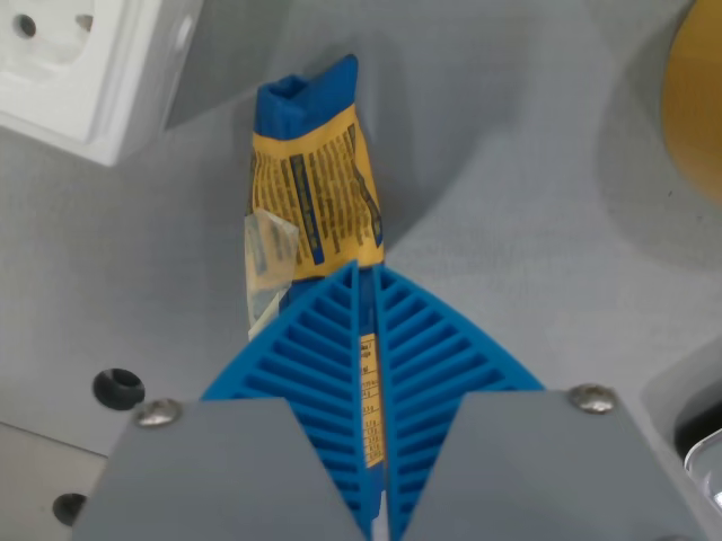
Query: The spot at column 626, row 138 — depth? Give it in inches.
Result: 8.1 inches.
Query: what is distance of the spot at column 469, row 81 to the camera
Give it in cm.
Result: 19.9 centimetres.
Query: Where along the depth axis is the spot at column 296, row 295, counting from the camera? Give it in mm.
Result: 203 millimetres, roughly.
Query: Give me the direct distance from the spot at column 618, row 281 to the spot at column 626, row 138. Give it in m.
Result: ~0.048 metres
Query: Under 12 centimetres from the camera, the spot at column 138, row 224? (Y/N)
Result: N
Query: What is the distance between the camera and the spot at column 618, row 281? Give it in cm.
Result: Depth: 22.8 centimetres.
